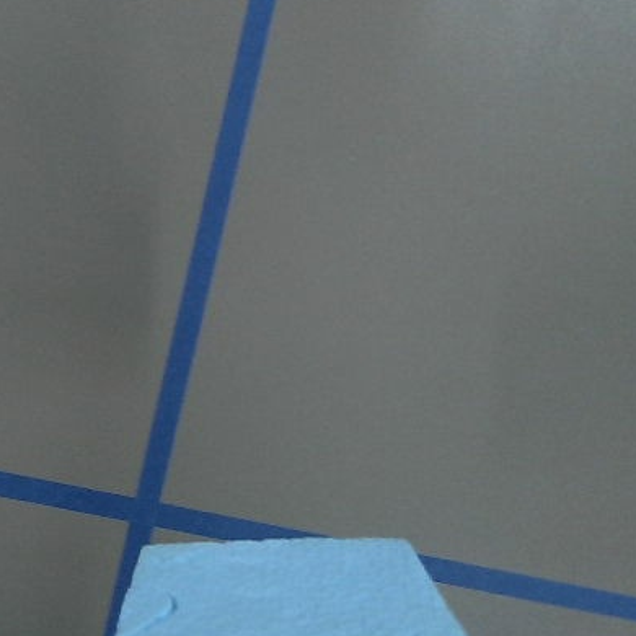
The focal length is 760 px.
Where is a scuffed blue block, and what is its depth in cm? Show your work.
Pixel: (313, 628)
Opposite edges: (118, 628), (460, 628)
Size in pixels = 460 − 118 = 342 px
Actual size ≈ 4.2 cm
Distance = focal length × actual size / size in pixels = 760 × 4.2 / 342 = 9.3 cm
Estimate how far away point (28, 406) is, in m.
0.296
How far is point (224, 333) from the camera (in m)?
0.298
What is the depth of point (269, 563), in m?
0.110
